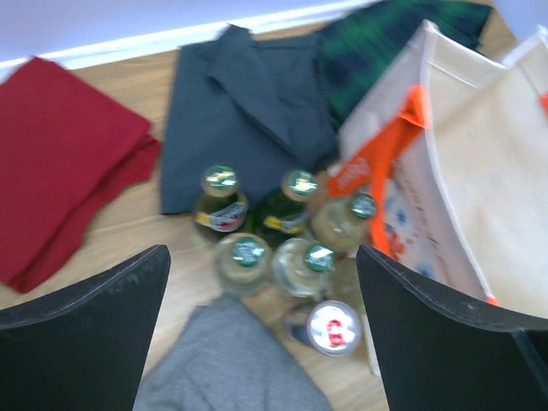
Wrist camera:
[request] Check whether point (134, 225) lies at a greater depth than point (434, 194).
[reply] Yes
[request] Range to point (259, 217) in inches? Roughly is fine. Write numbers in words.
[reply] Fifteen inches
[request] What's the camera depth reading for point (516, 18) in inches? Roughly is fine. Write numbers in words.
[reply] Twenty-eight inches
[request] What is the depth separation between point (491, 186) and point (330, 76), the farther of the two in inches? Roughly is fine. Write numbers in words.
[reply] Five inches
[request] So is point (451, 157) further from the camera than 9.8 inches, would you say?
[reply] Yes
[request] Checking: how far is point (491, 186) from point (516, 18) in inches? Roughly is fine. Write numbers in words.
[reply] Twenty-one inches
[request] Say how far point (259, 217) is from point (330, 76). Answer in inches. Roughly is fine. Write numbers in words.
[reply] Eleven inches
[request] Point (451, 157) to point (134, 225), how far in inches? Roughly is fine. Write numbers in words.
[reply] Seventeen inches
